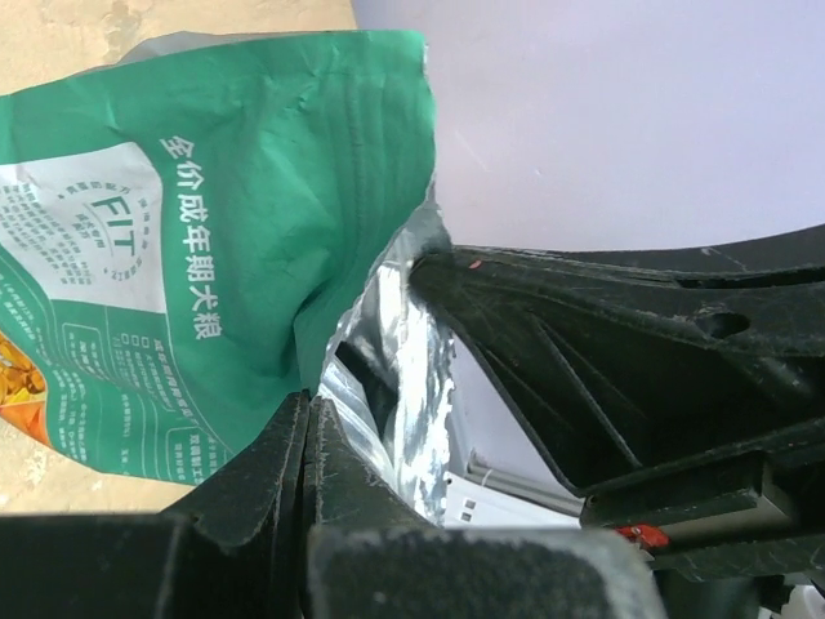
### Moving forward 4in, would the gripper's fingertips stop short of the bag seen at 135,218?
No

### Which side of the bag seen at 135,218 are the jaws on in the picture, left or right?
Right

